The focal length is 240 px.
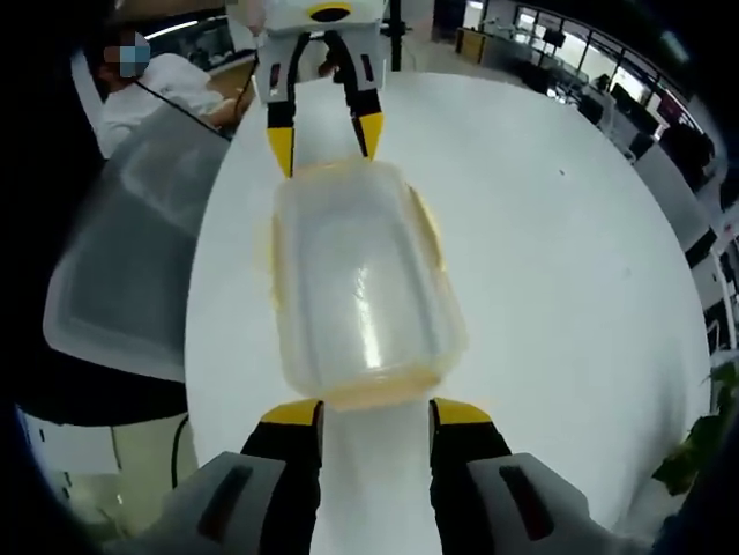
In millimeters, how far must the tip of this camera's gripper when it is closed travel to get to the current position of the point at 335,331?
92

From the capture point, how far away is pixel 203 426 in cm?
17.3

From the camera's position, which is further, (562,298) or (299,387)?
(562,298)

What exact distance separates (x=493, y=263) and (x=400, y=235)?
0.340ft

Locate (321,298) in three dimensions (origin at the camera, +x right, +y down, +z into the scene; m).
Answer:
(-0.048, 0.012, 0.221)

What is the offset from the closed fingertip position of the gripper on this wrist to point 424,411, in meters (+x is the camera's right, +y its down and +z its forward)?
(0.031, 0.048, 0.054)

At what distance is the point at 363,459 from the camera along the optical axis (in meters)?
0.166

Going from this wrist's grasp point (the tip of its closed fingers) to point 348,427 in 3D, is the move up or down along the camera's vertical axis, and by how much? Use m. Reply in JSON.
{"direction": "down", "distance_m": 0.062}

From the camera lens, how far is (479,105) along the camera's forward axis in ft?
1.327

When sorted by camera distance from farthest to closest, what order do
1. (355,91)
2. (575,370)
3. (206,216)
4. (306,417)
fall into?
(206,216)
(575,370)
(355,91)
(306,417)

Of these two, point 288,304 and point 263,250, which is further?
point 263,250

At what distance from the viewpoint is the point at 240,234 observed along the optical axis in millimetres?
261

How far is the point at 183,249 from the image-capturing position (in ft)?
0.859

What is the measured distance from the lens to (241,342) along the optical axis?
20.9 cm

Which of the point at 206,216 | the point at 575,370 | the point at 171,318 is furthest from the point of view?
the point at 206,216

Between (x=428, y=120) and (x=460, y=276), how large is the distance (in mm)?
312

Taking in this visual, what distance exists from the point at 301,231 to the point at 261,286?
72 mm

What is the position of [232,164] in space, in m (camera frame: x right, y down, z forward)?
(-0.235, -0.202, 0.323)

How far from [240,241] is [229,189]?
0.114m

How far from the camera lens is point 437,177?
0.947 feet

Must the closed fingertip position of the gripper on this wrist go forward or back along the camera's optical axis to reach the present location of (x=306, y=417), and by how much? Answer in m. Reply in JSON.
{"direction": "back", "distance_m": 0.043}

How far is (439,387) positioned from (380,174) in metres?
0.252

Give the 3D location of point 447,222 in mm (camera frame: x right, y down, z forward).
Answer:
(82, -70, 258)

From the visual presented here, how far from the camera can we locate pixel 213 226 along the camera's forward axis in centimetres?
27.0

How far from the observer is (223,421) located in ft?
0.580

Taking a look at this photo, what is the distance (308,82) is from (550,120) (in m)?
0.670
